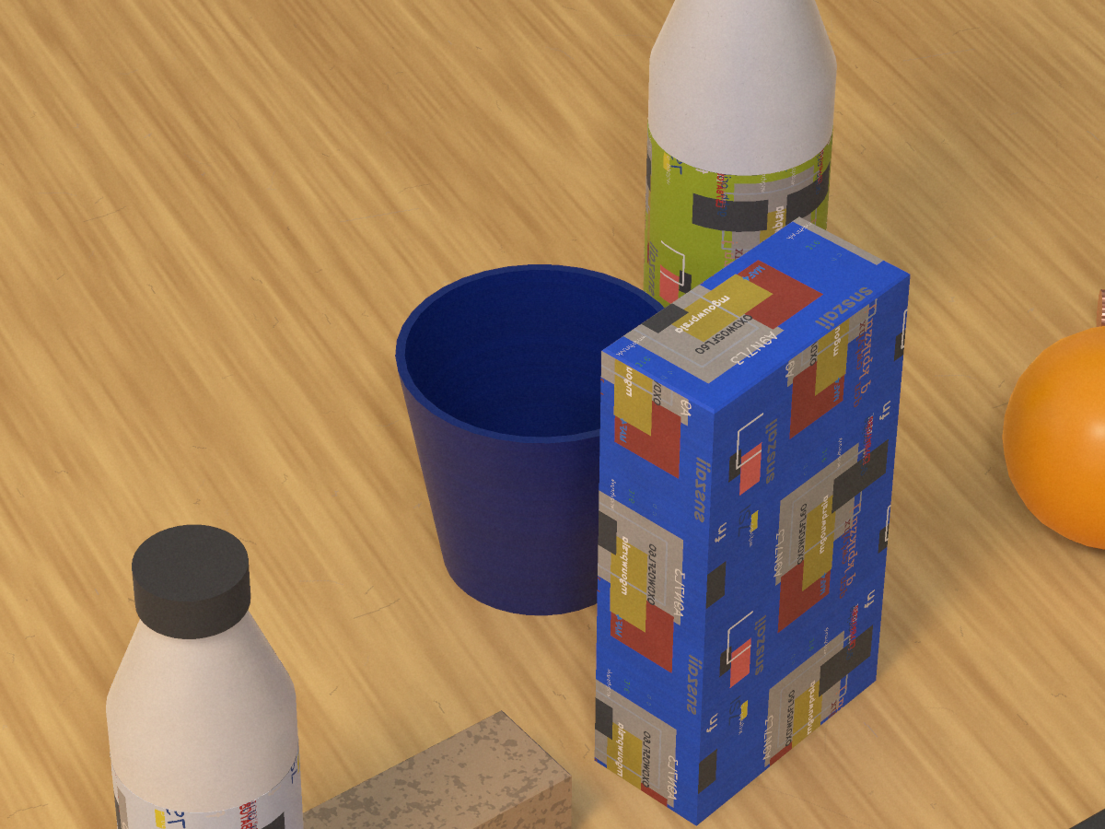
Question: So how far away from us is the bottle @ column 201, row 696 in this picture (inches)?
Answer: 36.5

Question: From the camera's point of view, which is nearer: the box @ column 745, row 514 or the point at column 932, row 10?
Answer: box @ column 745, row 514

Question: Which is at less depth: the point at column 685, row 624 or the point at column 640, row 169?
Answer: point at column 685, row 624

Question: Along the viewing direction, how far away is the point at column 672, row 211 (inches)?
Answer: 45.6

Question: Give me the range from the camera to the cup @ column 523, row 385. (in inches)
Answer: 46.1

